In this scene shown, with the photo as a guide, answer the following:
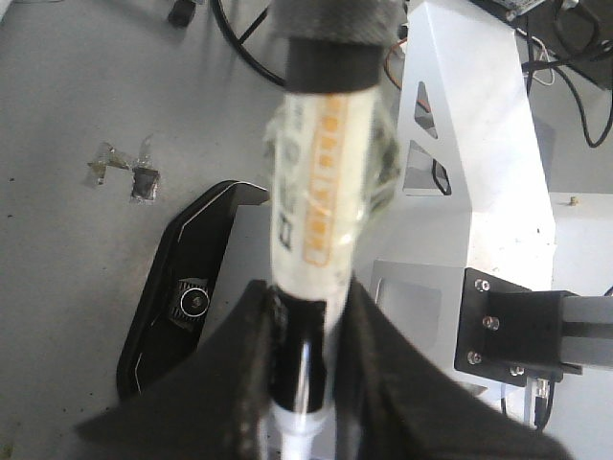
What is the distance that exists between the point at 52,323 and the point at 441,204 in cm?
73.5

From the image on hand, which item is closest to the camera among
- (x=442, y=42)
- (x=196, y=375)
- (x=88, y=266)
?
(x=196, y=375)

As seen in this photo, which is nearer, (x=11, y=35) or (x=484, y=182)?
(x=484, y=182)

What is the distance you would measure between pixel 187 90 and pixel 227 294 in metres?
0.493

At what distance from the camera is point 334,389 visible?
112mm

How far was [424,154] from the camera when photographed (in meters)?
0.512

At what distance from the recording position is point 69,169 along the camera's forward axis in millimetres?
916

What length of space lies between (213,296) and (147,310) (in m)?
0.152

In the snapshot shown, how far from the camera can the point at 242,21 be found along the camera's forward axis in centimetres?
113.3

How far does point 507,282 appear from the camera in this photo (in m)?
0.344

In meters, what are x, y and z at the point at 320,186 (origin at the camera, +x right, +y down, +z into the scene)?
(0.002, -0.004, 0.088)

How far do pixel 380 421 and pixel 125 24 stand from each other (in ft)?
3.609

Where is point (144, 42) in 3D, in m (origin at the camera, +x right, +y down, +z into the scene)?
(-0.350, -0.357, 1.016)

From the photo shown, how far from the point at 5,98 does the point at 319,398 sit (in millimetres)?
994

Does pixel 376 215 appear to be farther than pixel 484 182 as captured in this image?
No

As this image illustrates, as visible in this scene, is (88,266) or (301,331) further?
(88,266)

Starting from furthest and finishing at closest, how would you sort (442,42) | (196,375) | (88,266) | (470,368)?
(88,266) → (442,42) → (470,368) → (196,375)

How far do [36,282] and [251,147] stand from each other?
0.507 metres

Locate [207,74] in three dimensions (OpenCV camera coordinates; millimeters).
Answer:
(-226, -304, 1067)

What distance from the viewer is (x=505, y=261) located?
49.0 cm

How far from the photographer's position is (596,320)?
265mm

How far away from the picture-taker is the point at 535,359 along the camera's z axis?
293mm

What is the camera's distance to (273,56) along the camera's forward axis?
1152mm
